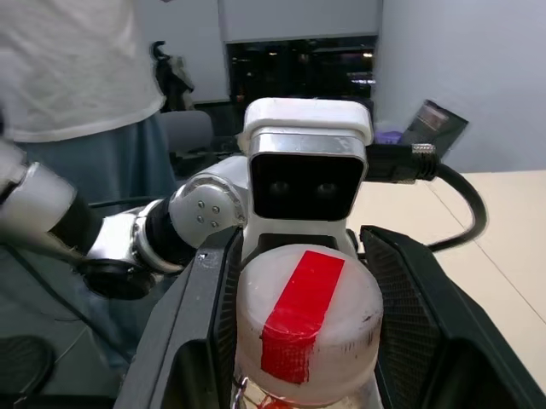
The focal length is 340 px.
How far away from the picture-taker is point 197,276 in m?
0.075

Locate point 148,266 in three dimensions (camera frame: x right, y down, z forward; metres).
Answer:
(-0.102, 0.052, 0.286)

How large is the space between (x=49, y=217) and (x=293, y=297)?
0.845ft

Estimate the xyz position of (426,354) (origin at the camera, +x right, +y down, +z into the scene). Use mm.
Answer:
(30, 28, 63)

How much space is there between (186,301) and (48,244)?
0.865 ft

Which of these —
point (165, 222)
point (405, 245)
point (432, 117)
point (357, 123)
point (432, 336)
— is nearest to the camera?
point (432, 336)

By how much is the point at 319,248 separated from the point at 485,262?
0.446 m

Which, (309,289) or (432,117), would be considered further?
(432,117)

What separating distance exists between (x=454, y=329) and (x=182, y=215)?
0.213 m

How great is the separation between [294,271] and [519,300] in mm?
422

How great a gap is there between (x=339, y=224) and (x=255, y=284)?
62 mm

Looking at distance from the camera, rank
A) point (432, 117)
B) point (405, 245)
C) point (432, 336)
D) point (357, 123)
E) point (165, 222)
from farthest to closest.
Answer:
point (432, 117)
point (165, 222)
point (357, 123)
point (405, 245)
point (432, 336)

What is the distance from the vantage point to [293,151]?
0.111 metres

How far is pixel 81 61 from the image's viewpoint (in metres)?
0.683

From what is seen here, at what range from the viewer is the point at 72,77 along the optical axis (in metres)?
0.677

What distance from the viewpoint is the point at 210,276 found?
7.4 cm

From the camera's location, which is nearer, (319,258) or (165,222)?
(319,258)

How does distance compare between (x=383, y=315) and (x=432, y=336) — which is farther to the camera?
(x=383, y=315)

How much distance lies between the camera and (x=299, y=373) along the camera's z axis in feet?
0.240

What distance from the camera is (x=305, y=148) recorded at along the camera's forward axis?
0.111m

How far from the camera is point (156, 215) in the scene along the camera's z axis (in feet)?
0.897

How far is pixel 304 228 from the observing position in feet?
0.456

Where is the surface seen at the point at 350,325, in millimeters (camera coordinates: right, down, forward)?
(18, 27, 75)
